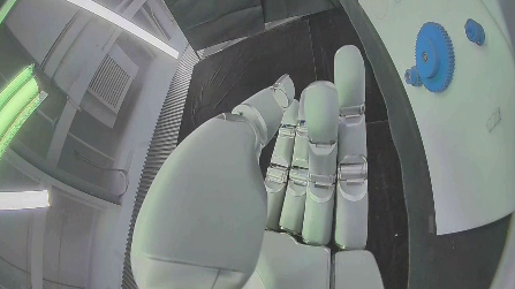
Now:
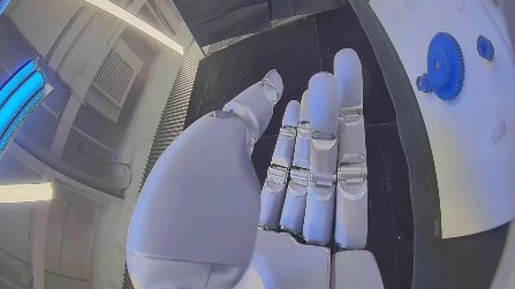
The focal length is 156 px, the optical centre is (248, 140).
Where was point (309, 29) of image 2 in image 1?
[302, 30]
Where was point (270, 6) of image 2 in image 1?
[263, 8]
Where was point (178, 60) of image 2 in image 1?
[173, 65]
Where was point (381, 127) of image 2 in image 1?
[376, 125]
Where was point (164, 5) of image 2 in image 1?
[159, 10]
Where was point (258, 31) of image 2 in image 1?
[252, 34]
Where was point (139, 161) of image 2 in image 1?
[136, 167]
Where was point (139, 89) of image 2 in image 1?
[135, 94]
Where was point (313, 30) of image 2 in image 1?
[307, 31]
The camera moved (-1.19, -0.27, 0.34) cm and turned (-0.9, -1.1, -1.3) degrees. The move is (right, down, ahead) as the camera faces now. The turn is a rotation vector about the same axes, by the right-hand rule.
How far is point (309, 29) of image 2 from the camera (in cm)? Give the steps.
In image 1: (302, 30)
Lens distortion: too large to triangulate
Estimated depth ≈ 92.8 cm
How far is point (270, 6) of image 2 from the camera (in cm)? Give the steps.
In image 1: (263, 8)
Lens distortion: too large to triangulate
Estimated depth ≈ 100.5 cm
